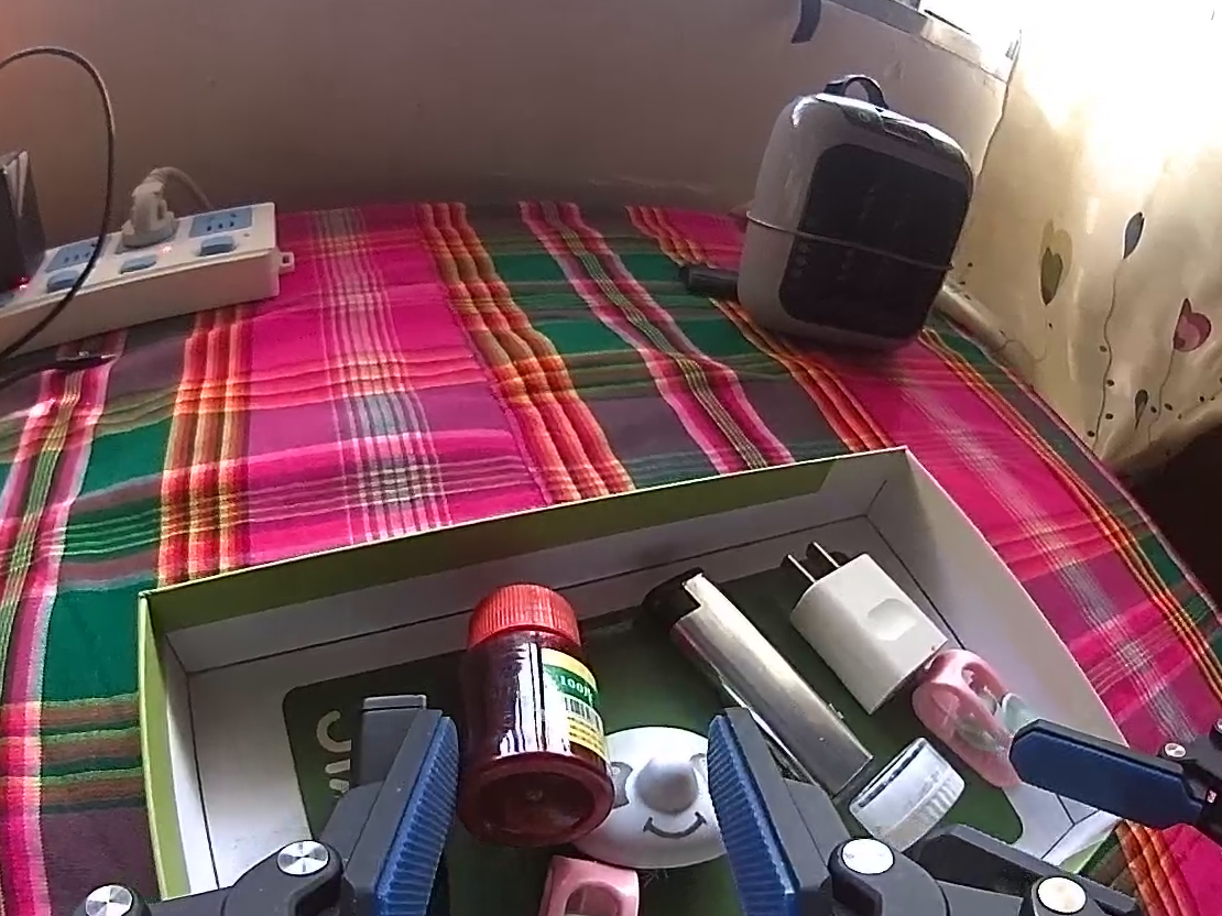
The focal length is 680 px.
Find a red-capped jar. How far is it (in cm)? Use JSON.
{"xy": [538, 785], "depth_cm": 13.2}
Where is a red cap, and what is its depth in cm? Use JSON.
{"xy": [521, 606], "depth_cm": 15.6}
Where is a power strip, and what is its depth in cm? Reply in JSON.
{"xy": [221, 259], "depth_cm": 26.3}
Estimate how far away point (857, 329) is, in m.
0.326
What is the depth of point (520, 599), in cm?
15.8
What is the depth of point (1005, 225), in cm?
46.3
